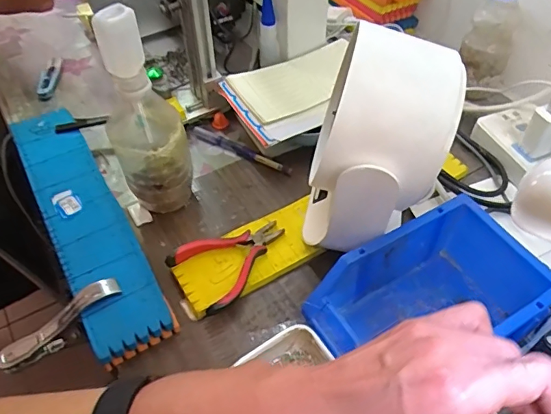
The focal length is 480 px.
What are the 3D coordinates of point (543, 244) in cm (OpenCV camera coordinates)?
(28.4, 3.9, 49.1)

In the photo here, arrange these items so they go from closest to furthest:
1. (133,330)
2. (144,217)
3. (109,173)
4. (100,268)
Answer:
(133,330), (100,268), (144,217), (109,173)

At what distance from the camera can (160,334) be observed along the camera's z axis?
0.430 m

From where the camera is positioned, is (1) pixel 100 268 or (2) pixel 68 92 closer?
(1) pixel 100 268

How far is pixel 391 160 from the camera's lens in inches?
14.40

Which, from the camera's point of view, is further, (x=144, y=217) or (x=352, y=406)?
(x=144, y=217)

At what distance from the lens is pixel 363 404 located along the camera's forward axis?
211 mm

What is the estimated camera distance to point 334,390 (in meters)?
0.223

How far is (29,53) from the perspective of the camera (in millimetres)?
829

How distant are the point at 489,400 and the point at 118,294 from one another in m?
0.343

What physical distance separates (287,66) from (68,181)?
0.320 m

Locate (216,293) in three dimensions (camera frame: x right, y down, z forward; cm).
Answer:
(-5.6, 8.2, 46.0)

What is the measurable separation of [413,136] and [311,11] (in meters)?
0.313

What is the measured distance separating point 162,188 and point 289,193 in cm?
14.1

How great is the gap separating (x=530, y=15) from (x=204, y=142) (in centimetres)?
43.3

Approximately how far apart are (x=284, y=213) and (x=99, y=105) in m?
0.345

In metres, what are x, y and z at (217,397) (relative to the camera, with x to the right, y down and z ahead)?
(-0.028, 0.092, 0.232)

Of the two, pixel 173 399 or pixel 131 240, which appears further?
pixel 131 240

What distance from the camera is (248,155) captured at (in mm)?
595

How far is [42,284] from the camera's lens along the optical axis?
0.794 m

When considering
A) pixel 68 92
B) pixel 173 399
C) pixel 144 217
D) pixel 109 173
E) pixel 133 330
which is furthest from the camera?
pixel 68 92

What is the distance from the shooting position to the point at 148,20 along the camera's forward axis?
74.9 cm

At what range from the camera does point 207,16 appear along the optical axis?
52.1 cm
